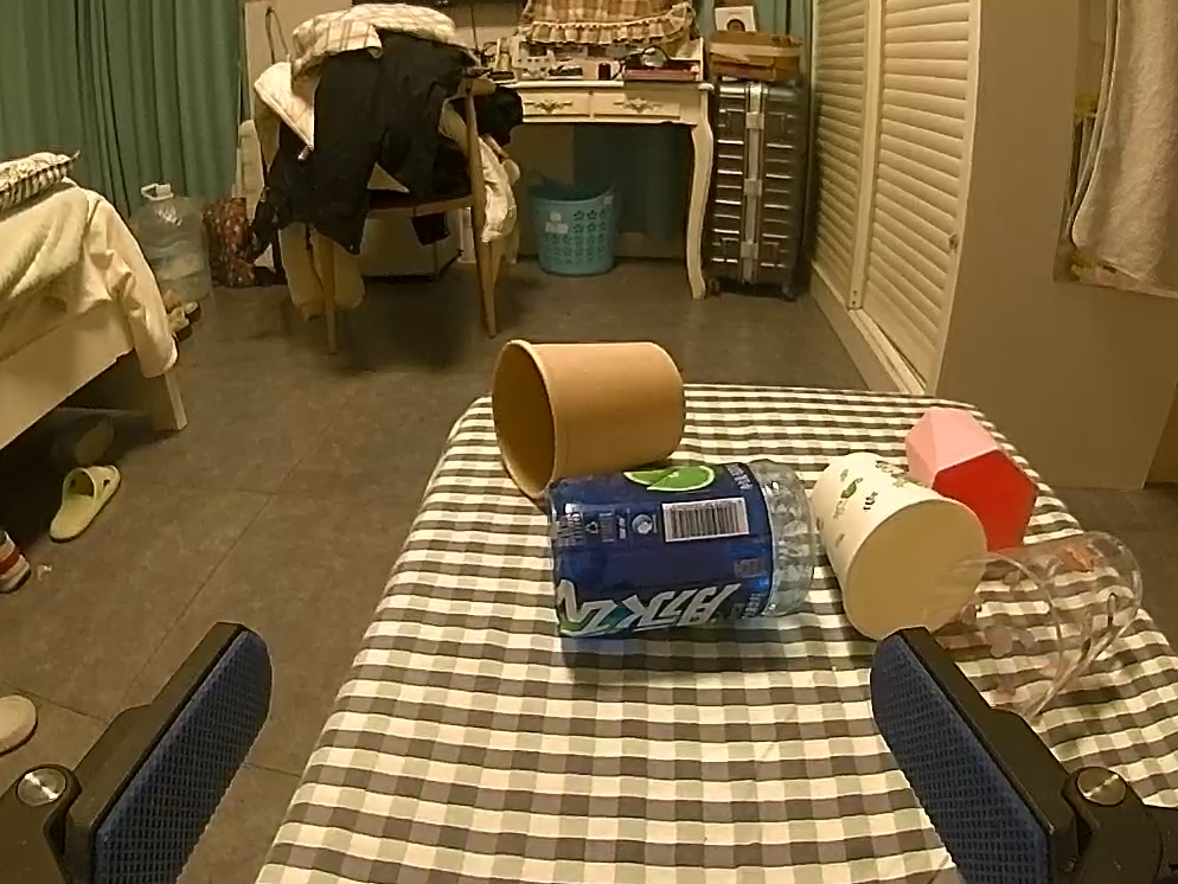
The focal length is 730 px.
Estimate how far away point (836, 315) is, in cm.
212.3
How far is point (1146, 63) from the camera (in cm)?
86.2
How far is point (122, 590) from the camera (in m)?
1.07
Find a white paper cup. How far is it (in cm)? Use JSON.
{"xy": [903, 545], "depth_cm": 28.3}
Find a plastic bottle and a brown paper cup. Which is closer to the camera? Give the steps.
Plastic bottle: pixel (679, 545), depth ≈ 28.8 cm
Brown paper cup: pixel (574, 411), depth ≈ 38.1 cm
Comparison: 28.8 < 38.1
Answer: plastic bottle
